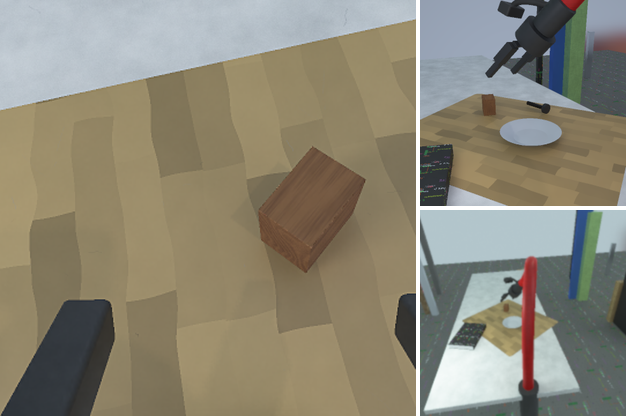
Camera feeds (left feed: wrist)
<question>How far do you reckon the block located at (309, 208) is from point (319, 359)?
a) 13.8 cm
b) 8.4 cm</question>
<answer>b</answer>
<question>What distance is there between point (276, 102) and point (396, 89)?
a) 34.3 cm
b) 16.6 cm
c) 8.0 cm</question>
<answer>c</answer>
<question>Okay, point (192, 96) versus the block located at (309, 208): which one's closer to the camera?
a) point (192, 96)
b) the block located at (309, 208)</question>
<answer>b</answer>
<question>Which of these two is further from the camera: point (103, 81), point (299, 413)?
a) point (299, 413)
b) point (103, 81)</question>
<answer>b</answer>
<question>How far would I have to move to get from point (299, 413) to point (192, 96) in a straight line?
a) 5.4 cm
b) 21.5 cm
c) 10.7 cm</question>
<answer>b</answer>
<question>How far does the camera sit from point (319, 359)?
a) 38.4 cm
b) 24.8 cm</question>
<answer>b</answer>
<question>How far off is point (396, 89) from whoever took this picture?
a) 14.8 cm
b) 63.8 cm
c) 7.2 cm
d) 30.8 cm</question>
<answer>d</answer>
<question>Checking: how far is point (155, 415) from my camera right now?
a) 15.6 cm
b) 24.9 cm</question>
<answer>b</answer>
